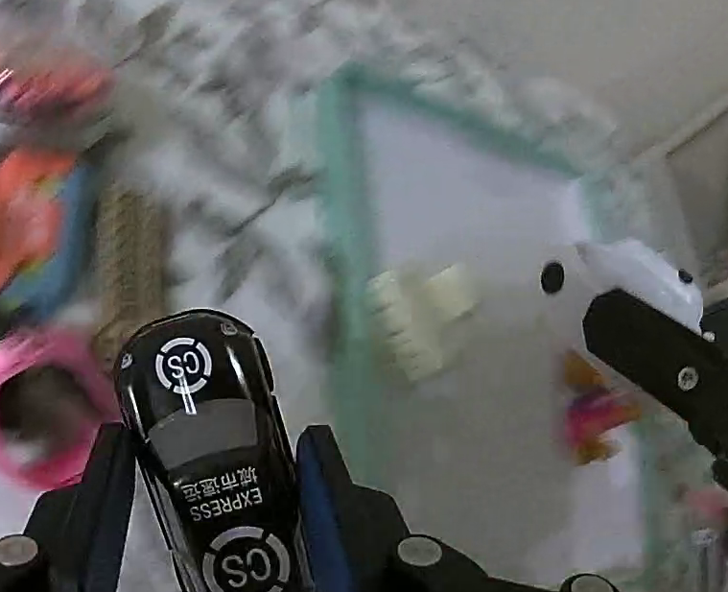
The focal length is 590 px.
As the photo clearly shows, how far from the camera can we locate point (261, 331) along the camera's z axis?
25.2 centimetres

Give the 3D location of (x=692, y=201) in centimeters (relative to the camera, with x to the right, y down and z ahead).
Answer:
(46.3, -12.4, 71.9)

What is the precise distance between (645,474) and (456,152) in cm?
26.4

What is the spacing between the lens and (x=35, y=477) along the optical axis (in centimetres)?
16.2

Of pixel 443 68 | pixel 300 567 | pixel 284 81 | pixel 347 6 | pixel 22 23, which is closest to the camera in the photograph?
pixel 300 567

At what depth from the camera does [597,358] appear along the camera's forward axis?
150 millimetres

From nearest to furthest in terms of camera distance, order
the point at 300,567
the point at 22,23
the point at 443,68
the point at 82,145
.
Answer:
the point at 300,567 → the point at 82,145 → the point at 22,23 → the point at 443,68

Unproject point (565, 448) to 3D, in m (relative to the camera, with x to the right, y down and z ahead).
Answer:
(0.125, 0.089, 0.334)

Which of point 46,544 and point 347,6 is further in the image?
point 347,6

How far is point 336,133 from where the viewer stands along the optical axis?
11.47 inches

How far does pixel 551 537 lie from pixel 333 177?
0.756ft

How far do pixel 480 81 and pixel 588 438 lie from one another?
0.281 meters

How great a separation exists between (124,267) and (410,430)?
0.150 metres

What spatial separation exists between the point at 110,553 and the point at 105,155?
0.204 meters

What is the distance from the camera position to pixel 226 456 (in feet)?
0.348

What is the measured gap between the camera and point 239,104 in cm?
29.6

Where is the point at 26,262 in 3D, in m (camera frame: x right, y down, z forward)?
(-0.119, -0.012, 0.185)

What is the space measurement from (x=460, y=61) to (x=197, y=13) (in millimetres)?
224

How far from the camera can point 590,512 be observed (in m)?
0.331

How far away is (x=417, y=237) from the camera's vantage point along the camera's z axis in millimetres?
325

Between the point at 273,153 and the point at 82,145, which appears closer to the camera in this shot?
the point at 82,145

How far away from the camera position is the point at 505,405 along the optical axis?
0.317 m

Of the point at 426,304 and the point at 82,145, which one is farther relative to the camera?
the point at 426,304
